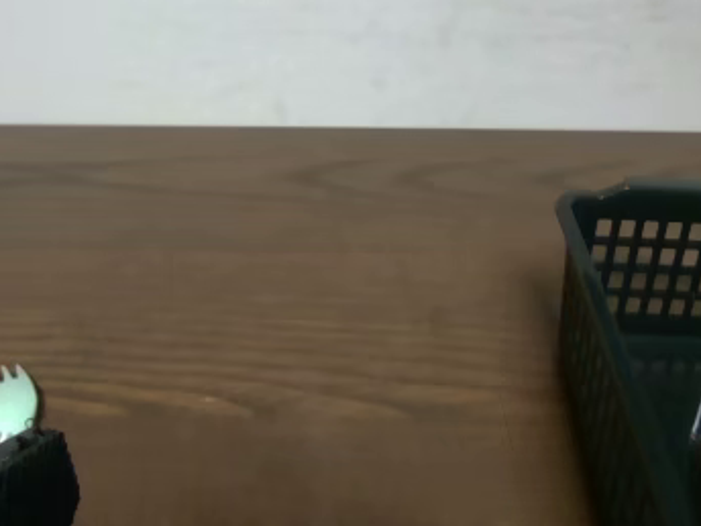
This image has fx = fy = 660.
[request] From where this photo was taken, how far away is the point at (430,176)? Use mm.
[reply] 532 millimetres
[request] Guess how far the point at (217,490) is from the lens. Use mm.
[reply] 292 millimetres
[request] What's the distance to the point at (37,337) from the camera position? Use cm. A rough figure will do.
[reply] 37 centimetres
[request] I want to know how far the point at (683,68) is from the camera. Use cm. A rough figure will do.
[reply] 58 centimetres
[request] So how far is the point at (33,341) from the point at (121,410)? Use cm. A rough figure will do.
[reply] 8 centimetres
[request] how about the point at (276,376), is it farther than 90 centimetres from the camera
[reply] no
